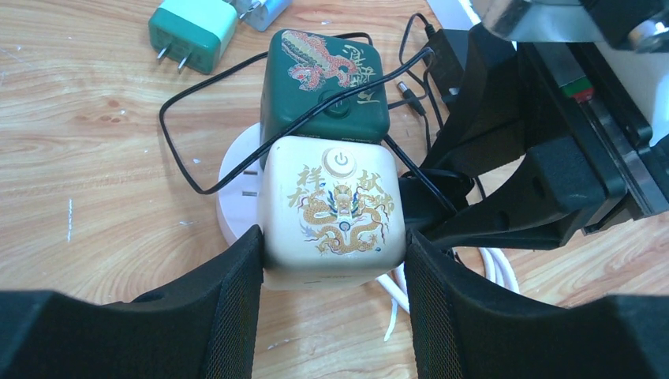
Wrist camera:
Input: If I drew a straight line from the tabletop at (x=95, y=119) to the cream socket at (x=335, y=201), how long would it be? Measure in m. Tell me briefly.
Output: About 0.161 m.
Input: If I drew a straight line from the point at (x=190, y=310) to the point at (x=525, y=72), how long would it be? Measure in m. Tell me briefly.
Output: About 0.128 m.
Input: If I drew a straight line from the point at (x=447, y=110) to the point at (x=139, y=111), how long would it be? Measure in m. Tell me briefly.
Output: About 0.249 m.
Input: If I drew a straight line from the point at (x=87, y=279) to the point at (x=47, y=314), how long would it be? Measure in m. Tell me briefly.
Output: About 0.163 m.
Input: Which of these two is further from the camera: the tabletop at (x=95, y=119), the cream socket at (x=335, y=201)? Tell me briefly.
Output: The tabletop.
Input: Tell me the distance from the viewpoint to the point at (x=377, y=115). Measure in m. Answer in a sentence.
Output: It's 0.157 m away.
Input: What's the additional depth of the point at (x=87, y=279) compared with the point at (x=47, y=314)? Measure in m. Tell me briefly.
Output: Around 0.130 m deeper.
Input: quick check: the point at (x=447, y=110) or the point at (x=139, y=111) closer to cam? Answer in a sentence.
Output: Pretty sure it's the point at (x=139, y=111).
